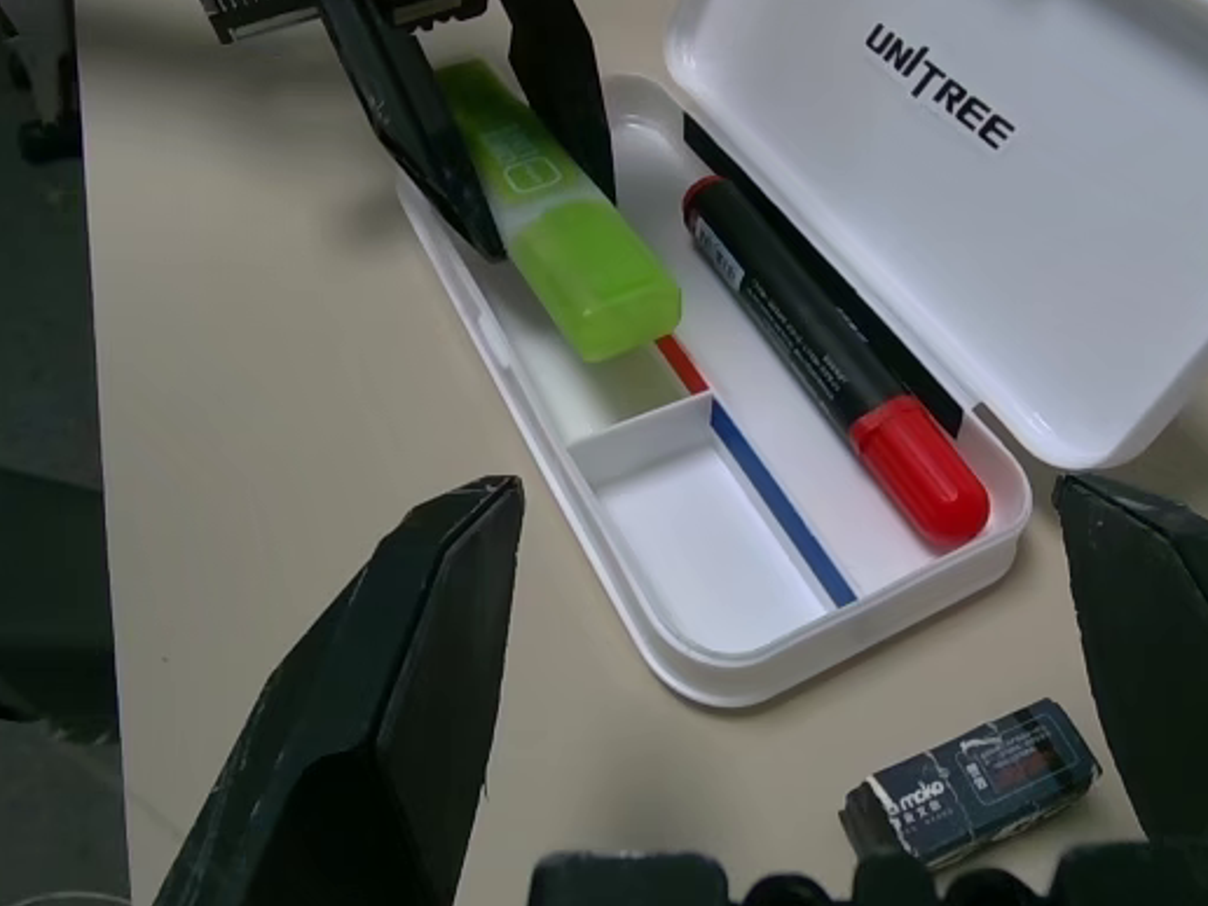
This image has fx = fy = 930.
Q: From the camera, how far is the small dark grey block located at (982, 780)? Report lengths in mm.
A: It's roughly 153 mm from the lens.
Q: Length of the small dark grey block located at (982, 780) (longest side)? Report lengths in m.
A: 0.043 m end to end.
